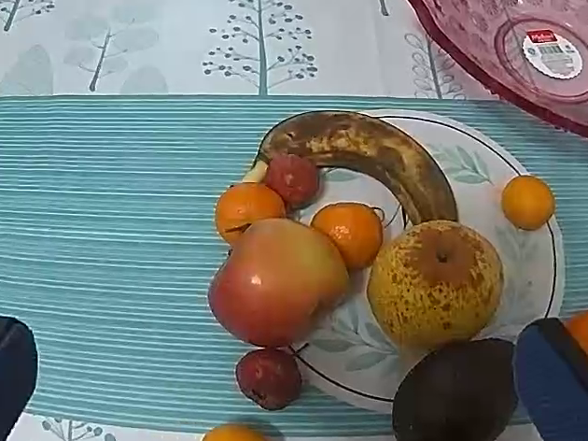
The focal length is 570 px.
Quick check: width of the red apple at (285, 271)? 6.5 cm
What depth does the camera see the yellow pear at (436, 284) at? 26.6 cm
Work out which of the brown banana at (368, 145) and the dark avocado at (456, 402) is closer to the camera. The dark avocado
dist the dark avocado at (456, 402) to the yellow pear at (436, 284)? 5.8 cm
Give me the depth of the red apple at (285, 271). 26.6 cm
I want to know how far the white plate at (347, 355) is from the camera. 30.4 cm
